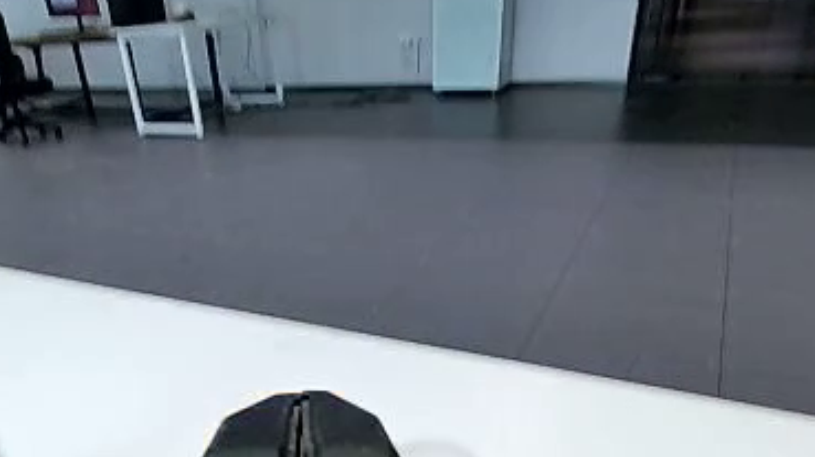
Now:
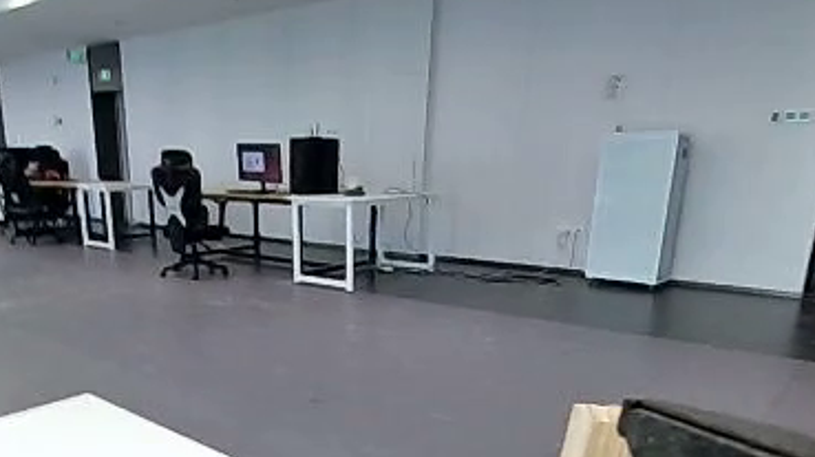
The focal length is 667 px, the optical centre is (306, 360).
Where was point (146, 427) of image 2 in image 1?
[8, 282]
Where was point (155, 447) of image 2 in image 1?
[23, 299]
